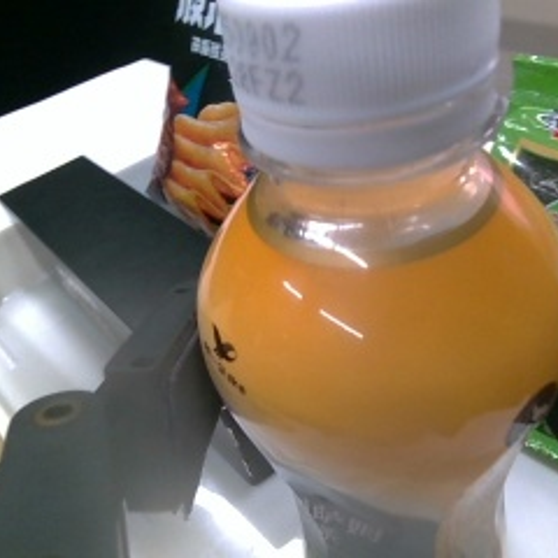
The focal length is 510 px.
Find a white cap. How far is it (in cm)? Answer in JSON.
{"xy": [361, 75], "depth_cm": 5.0}
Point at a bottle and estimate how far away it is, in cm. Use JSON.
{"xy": [387, 298], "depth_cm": 6.1}
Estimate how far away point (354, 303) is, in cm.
6.2
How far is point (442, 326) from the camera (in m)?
0.06
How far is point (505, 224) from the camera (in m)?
0.07
